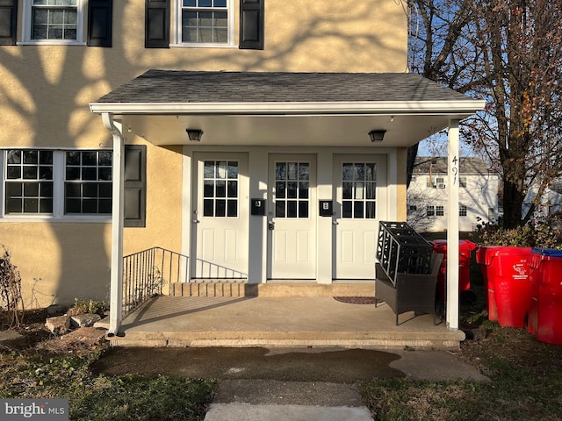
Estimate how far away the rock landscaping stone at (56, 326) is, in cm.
540.2
